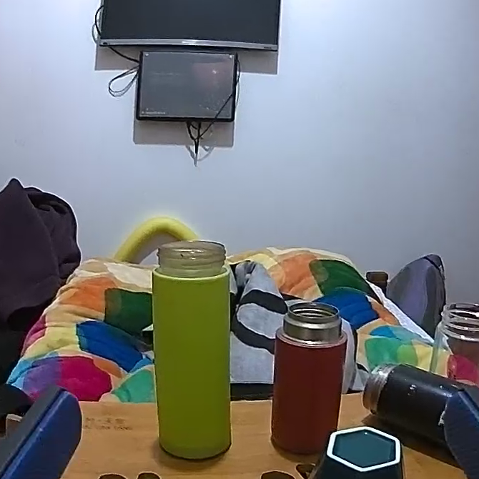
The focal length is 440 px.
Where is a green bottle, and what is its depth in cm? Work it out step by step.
Pixel: (190, 276)
Edges: (154, 351), (229, 350)
Size in the image = √((229 − 154)² + (351 − 350)²) = 75 px
Real size ≈ 6.0 cm
Distance from the camera = focal length × real size / size in the image = 440 × 6.0 / 75 = 35.2 cm
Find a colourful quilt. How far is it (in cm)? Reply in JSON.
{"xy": [86, 347], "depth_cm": 72.9}
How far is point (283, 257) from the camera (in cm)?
117.3
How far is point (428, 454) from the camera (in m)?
0.358
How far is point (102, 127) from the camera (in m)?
1.679
